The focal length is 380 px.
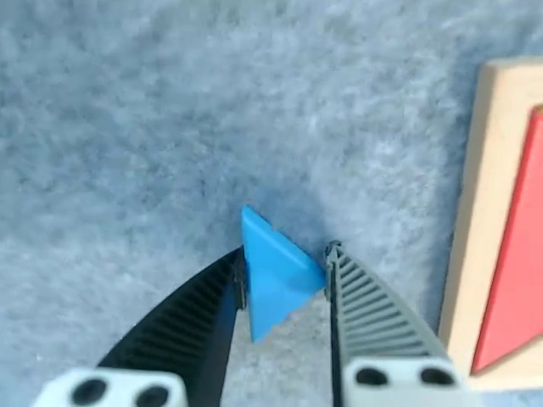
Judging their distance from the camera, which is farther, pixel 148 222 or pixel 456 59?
pixel 148 222

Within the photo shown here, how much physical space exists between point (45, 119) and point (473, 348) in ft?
0.49

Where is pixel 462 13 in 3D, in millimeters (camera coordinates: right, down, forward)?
(44, -44, 87)

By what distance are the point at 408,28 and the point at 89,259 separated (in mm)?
112

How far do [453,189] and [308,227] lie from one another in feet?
0.14

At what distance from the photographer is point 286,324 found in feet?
0.45

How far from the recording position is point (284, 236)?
11.5 cm

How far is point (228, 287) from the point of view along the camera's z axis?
10.7 cm

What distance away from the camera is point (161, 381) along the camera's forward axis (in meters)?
0.07

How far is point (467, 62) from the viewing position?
93 mm

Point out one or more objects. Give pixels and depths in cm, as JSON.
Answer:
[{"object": "light blue triangle", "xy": [277, 270], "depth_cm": 11.5}]

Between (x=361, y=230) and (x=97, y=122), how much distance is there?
0.264ft

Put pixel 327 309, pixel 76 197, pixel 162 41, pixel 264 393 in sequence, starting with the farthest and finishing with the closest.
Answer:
pixel 264 393, pixel 327 309, pixel 76 197, pixel 162 41

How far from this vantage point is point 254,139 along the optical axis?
102mm

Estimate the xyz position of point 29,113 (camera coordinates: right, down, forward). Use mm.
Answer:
(-62, -24, 99)

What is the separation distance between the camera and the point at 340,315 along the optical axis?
0.304 ft

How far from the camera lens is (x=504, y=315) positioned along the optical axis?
0.12 meters

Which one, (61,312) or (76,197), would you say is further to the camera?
(61,312)
